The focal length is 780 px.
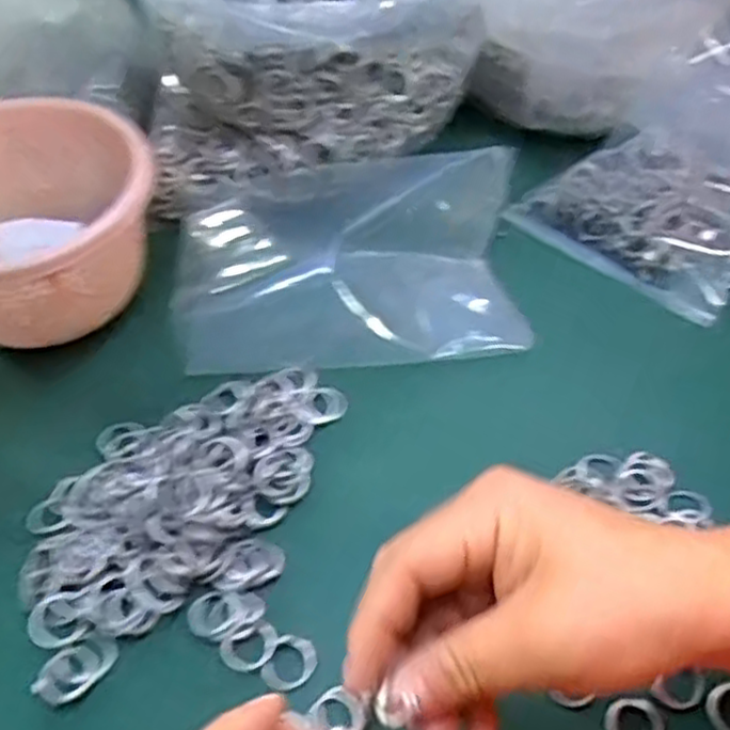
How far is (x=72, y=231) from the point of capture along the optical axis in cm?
48.7

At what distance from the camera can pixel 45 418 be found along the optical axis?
42.1 cm

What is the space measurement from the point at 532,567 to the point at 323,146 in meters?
0.303

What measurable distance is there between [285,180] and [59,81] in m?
0.174

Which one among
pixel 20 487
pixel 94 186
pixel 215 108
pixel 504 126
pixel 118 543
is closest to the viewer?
pixel 118 543

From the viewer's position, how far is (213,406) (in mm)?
414

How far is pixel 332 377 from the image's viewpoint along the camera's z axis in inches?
16.74

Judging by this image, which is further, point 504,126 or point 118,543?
point 504,126

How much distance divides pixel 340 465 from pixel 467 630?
16.6 cm

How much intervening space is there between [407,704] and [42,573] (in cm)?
20.1

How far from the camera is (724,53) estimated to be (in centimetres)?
56.9

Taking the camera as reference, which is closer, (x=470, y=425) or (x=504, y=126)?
(x=470, y=425)

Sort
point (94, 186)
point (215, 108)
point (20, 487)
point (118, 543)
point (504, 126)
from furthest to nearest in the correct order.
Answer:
point (504, 126) > point (94, 186) > point (215, 108) > point (20, 487) > point (118, 543)

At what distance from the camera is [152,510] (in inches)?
14.32

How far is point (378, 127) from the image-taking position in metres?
0.462

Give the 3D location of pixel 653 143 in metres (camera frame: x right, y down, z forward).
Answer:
(0.172, -0.132, 0.462)

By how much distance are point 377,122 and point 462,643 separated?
1.049ft

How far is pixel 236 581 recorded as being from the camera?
1.151 feet

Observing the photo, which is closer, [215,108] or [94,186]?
[215,108]

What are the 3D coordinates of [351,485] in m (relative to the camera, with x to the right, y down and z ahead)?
(-0.007, 0.061, 0.392)

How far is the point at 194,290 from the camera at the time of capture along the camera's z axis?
1.446 ft

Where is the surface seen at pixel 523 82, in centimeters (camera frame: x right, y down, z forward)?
(10.9, -19.4, 53.3)

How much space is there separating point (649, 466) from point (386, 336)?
0.150m
